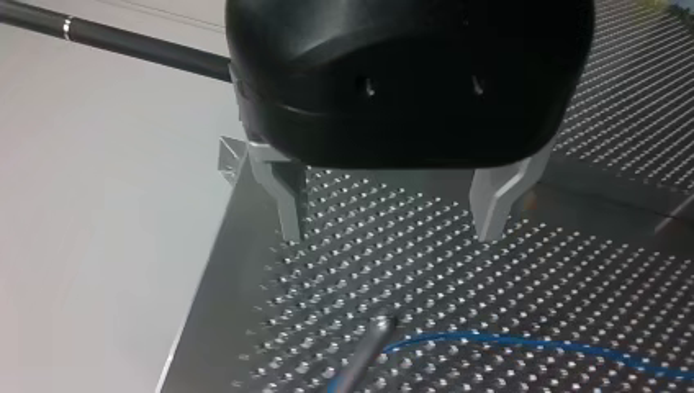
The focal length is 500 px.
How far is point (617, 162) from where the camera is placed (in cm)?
65.5

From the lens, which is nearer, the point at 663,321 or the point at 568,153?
the point at 663,321

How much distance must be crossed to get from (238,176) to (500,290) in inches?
10.73

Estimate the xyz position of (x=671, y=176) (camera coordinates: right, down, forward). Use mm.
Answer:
(427, -48, 668)

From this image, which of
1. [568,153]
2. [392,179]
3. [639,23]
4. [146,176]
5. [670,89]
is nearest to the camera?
[146,176]

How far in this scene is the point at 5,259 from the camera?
379 mm

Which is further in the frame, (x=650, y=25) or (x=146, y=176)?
(x=650, y=25)

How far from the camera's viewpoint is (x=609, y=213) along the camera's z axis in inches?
22.93

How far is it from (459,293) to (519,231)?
12.0 centimetres

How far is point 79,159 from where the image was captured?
18.21 inches

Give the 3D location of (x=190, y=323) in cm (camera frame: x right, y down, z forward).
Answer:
(-12.1, 8.3, 37.2)

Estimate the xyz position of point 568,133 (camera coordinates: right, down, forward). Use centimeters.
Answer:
(29.1, -10.6, 67.2)

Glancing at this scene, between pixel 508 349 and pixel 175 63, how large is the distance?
0.507 m

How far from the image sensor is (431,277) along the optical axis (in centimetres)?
45.6

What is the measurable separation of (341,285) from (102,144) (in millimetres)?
270

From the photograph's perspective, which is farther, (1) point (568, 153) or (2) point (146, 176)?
(1) point (568, 153)

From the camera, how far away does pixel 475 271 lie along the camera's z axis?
0.474 meters

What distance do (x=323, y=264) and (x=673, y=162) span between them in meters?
0.545

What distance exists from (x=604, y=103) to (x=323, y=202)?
50.8 cm

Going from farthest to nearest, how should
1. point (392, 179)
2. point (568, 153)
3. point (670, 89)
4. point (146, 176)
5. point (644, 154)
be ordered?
1. point (670, 89)
2. point (644, 154)
3. point (568, 153)
4. point (392, 179)
5. point (146, 176)

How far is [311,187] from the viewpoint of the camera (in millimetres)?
491

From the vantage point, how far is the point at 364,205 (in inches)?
19.44

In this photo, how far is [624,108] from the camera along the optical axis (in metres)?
0.753
